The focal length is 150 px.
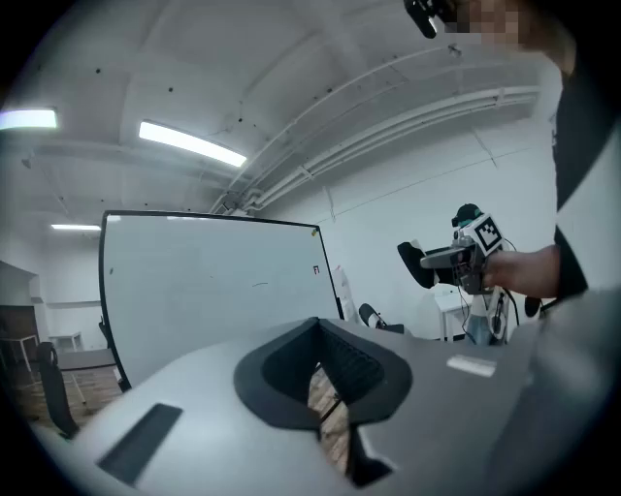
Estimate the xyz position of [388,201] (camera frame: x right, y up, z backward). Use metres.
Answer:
(1.084, 0.647, -1.904)

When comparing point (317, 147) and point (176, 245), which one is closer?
point (176, 245)

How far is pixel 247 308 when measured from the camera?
598 mm

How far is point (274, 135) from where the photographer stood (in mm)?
2120

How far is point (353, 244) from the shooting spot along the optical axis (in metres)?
2.186

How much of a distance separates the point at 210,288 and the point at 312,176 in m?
2.113

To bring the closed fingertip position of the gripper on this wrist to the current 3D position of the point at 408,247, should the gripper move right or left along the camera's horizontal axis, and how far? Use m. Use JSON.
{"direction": "right", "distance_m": 0.198}

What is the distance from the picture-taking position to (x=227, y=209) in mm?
2920

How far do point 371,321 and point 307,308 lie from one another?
1.311 meters

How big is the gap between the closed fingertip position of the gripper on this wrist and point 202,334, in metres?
0.599

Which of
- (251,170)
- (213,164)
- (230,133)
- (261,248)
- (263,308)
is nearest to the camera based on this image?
(263,308)

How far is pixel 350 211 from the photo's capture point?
2233mm

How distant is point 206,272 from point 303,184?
2.683 meters

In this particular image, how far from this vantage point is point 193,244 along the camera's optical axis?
1.642ft

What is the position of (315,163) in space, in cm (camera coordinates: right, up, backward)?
(4.6, 118.4, -189.2)

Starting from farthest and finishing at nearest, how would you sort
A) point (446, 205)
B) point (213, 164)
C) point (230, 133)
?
point (213, 164), point (230, 133), point (446, 205)

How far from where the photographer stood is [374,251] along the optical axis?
200.5 cm

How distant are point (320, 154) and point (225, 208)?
2.350 m

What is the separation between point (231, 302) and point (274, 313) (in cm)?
22.1

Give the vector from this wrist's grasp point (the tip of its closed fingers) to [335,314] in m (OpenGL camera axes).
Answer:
(0.160, -0.446, -0.911)

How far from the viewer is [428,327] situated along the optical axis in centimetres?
148.8

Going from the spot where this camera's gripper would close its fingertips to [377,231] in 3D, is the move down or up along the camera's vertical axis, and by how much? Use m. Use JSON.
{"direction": "up", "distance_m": 0.285}

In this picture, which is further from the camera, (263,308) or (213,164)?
(213,164)

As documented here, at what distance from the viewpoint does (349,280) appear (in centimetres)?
219.4

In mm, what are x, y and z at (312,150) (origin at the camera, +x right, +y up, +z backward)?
(7, 1879, -2538)

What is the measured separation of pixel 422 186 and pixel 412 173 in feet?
0.767

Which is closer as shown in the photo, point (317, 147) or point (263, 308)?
point (263, 308)
